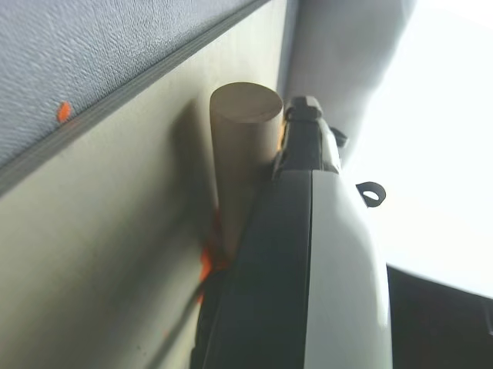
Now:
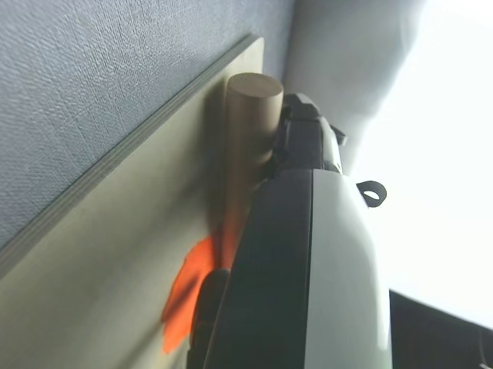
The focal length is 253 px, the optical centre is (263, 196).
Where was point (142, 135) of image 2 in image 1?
moved
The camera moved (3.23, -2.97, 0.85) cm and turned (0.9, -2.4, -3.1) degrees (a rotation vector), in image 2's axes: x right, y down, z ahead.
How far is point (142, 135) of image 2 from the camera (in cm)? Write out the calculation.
Match in image 1: it moved, so can't triangulate
Depth by eye ≈ 8.8 cm
